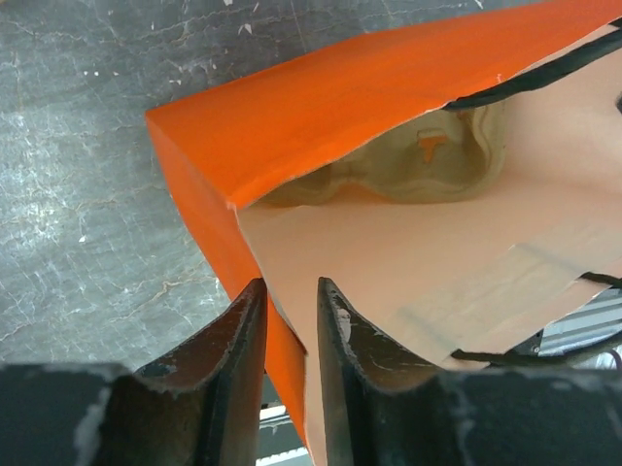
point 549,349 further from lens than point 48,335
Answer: yes
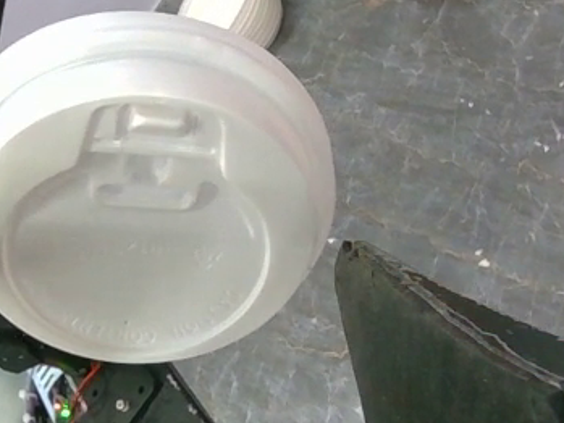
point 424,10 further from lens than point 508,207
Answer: yes
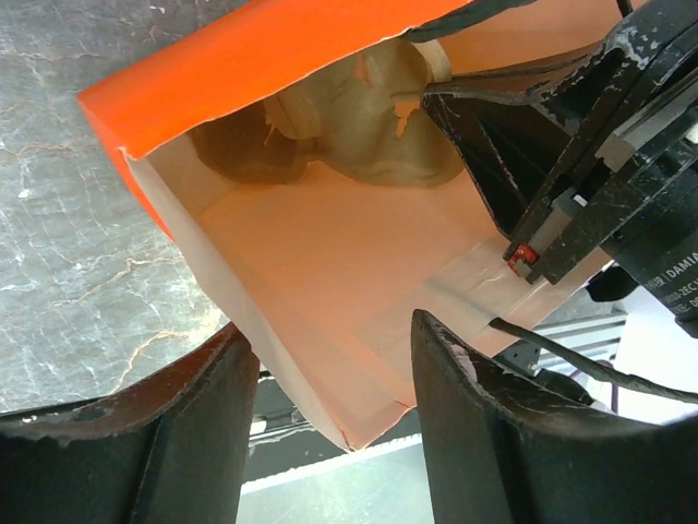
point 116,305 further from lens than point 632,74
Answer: yes
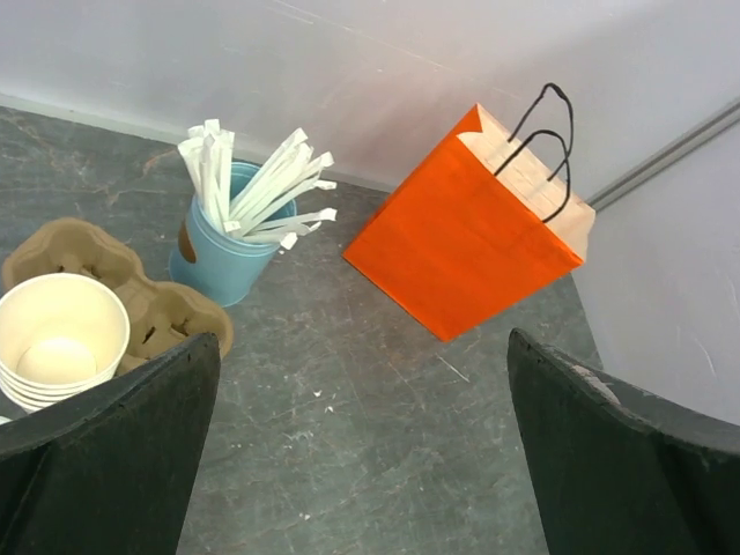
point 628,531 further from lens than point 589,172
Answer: no
